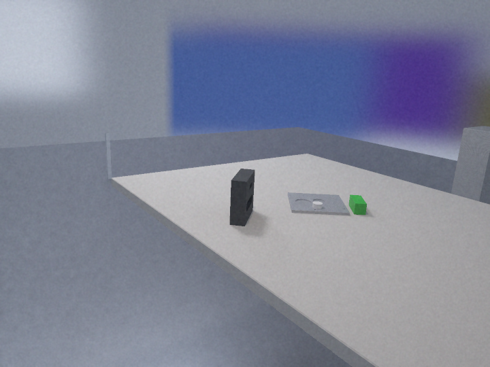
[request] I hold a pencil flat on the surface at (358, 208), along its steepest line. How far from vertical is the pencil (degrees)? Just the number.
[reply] 0
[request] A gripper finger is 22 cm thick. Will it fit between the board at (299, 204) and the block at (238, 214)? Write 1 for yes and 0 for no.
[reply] 0
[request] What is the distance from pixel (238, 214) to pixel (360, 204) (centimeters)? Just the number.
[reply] 36
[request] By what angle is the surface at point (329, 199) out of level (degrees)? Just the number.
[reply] 0
